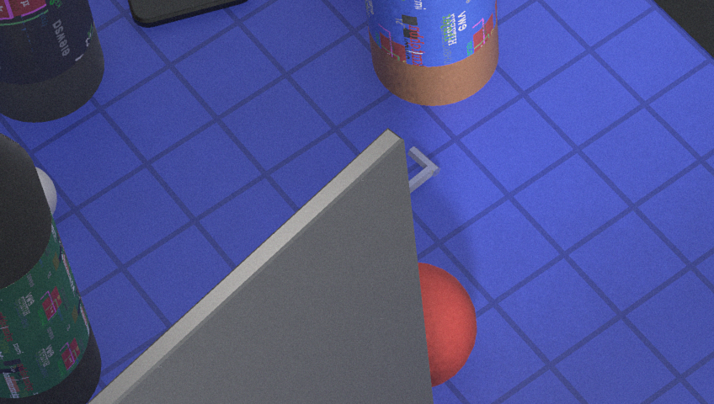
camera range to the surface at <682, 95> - 4.7 feet
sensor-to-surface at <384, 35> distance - 4.6 feet
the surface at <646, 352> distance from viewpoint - 4.4 feet
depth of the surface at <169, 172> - 4.7 feet
